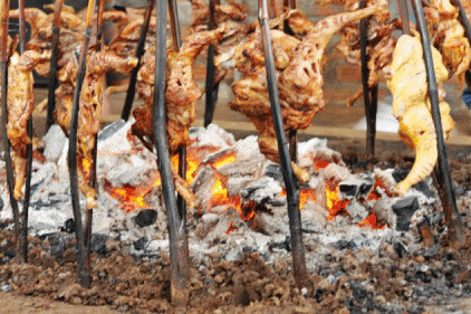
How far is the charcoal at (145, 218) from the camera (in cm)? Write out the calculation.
Endpoints: (133, 218), (157, 218)
Physical span ~ 8.4 cm
Apparent span = 157 - 133 = 24 px
Focal length ~ 620 px
Distance = focal length * physical span / apparent span = 620 * 8.4 / 24 = 217.0 cm
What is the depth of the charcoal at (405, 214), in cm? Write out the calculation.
Endpoints: (405, 196), (405, 230)
Physical span ~ 11.3 cm
Apparent span = 230 - 196 = 34 px
Distance = focal length * physical span / apparent span = 620 * 11.3 / 34 = 206.1 cm
